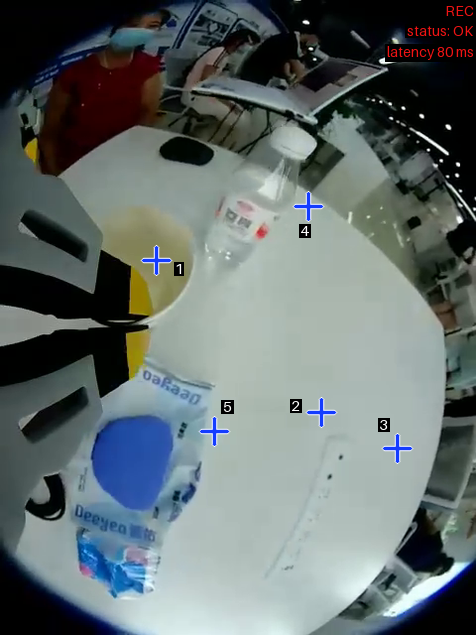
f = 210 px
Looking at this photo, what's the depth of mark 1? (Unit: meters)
About 0.116 metres
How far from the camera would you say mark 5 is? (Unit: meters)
About 0.192 metres
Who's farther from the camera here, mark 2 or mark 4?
Mark 4
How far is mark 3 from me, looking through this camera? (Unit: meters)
About 0.288 metres
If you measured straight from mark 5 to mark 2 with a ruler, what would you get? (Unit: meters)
About 0.143 metres
